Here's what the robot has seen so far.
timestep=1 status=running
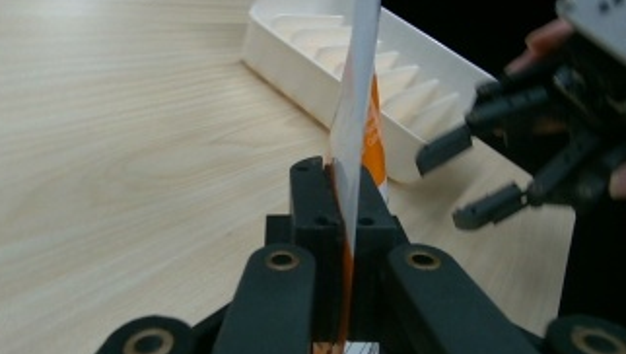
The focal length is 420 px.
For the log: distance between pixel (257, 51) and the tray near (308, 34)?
About 5.1 cm.
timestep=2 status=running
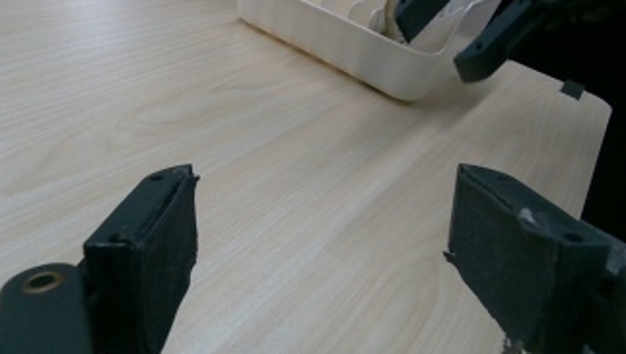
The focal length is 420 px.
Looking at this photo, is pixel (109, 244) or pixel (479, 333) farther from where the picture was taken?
Pixel (479, 333).
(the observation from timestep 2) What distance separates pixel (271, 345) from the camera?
About 18.1 cm.
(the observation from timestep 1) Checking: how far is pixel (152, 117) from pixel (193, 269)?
About 13.3 cm.
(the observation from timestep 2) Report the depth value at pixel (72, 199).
About 21.3 cm.
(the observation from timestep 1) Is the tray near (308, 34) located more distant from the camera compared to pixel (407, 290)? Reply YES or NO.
YES.
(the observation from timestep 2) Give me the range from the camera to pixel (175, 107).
About 29.5 cm.
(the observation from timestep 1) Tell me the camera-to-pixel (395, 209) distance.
About 34.7 cm.
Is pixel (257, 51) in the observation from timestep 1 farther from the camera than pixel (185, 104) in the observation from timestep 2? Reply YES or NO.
YES.
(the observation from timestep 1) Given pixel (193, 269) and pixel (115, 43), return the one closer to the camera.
Pixel (193, 269).
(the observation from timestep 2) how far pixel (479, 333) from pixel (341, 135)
About 16.2 cm.
